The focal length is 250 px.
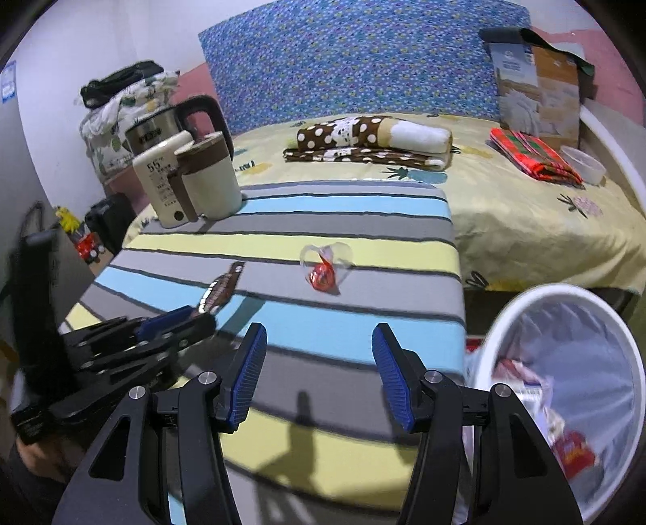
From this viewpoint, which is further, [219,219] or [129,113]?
[129,113]

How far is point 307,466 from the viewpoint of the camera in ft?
0.403

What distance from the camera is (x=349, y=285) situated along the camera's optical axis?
23.3cm

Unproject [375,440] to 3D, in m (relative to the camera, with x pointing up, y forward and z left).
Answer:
(-0.111, 0.129, -0.038)

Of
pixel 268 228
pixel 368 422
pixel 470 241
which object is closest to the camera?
pixel 368 422

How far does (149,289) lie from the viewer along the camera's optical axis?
28.9 cm

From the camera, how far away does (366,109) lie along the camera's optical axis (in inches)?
44.10

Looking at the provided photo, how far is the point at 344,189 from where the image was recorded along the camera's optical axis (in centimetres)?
38.2

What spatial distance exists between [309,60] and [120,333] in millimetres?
1433

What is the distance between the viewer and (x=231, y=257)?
1.003ft

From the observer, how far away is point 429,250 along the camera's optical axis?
0.804 ft

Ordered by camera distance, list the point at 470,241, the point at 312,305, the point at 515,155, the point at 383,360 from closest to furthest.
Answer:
the point at 383,360
the point at 312,305
the point at 470,241
the point at 515,155

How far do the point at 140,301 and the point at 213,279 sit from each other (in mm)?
121

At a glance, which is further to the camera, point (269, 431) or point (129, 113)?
point (129, 113)

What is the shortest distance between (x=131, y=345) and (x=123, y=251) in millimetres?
362

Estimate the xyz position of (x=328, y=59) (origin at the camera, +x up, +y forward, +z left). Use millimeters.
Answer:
(1092, 962, -68)

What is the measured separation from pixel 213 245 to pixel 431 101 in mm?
1299

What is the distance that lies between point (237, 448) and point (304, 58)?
1.505m

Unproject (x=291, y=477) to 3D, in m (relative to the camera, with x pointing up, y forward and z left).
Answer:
(-0.135, 0.117, 0.016)

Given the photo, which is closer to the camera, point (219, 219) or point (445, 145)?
point (219, 219)

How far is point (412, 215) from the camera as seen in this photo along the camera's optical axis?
0.299m

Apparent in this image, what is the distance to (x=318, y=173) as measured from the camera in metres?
0.637

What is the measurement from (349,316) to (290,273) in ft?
0.277
